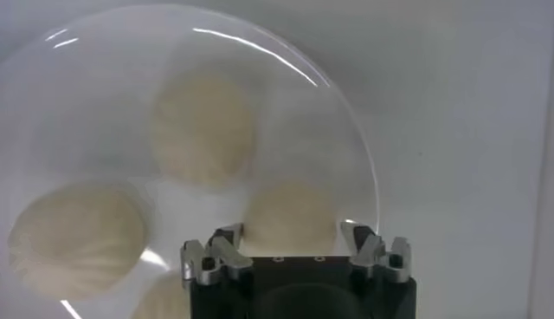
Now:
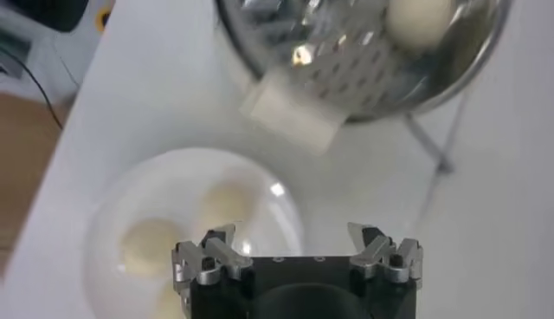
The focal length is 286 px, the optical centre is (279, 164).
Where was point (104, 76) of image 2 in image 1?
out of view
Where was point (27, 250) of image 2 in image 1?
out of view
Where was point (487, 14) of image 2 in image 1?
out of view
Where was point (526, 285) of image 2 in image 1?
out of view
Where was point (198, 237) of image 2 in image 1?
[169, 195]
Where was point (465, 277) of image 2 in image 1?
out of view
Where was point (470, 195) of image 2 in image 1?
out of view
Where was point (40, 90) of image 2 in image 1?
out of view
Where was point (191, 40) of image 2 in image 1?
out of view
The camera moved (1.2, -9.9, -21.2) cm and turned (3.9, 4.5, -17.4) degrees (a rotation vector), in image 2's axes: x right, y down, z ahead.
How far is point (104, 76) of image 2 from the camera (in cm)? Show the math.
Match in image 1: out of view, so can't triangulate
Depth by eye ≈ 38.7 cm
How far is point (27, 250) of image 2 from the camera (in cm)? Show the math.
Match in image 1: out of view, so can't triangulate
Depth by eye ≈ 37.7 cm
